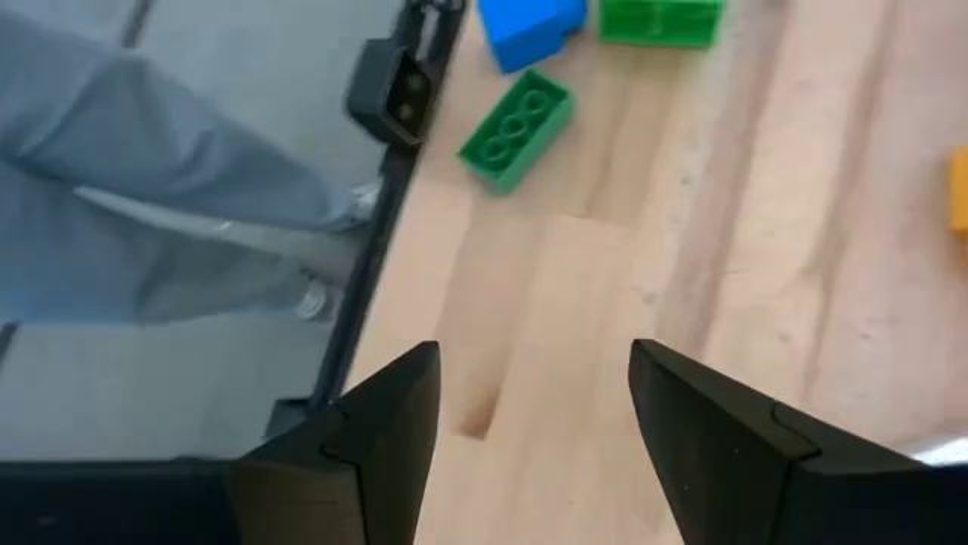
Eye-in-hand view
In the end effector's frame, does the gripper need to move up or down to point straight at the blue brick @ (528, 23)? Up
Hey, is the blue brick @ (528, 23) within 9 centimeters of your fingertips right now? Nope
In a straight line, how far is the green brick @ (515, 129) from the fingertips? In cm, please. 19.0 centimeters
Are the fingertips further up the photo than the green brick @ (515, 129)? Nope
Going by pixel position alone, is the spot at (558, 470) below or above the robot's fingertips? Below
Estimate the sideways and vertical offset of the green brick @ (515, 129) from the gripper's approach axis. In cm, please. Right 0.5 centimeters, then up 3.6 centimeters
